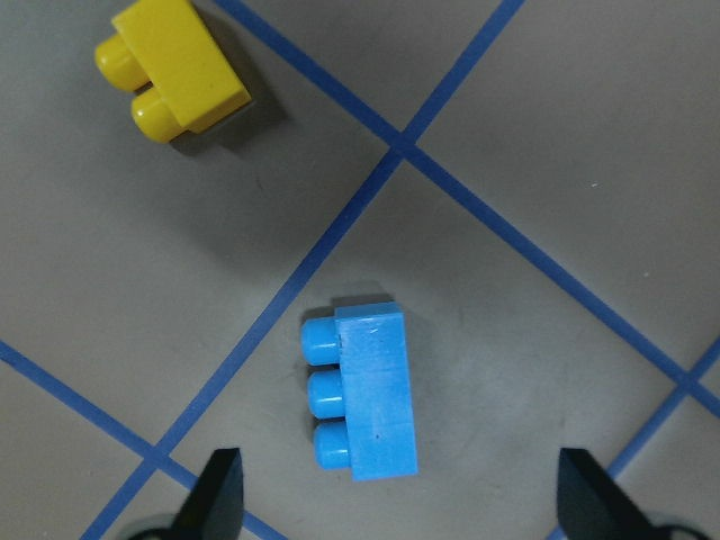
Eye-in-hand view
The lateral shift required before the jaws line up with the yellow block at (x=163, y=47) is 0.111 m left.
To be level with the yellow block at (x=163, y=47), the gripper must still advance 0.112 m.
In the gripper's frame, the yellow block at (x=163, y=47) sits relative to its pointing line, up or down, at 0.155 m up.
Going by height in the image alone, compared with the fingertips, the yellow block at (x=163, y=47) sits higher.
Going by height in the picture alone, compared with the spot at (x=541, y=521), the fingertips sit higher.
